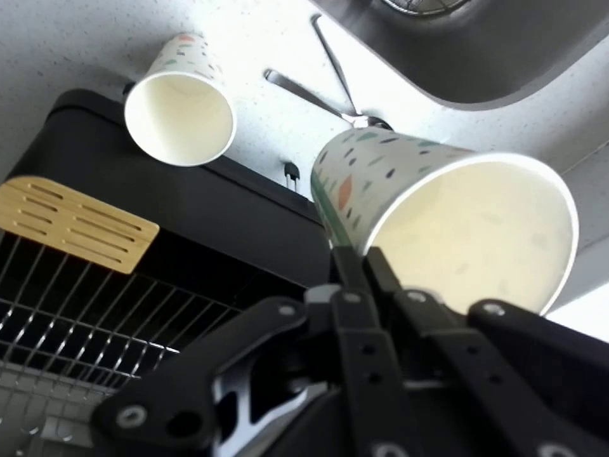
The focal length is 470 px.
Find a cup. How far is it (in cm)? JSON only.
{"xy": [179, 106], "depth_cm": 42.2}
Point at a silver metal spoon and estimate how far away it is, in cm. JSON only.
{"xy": [314, 99], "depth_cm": 48.5}
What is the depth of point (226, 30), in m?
0.436
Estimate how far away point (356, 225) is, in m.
0.172
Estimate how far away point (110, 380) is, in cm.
71.7
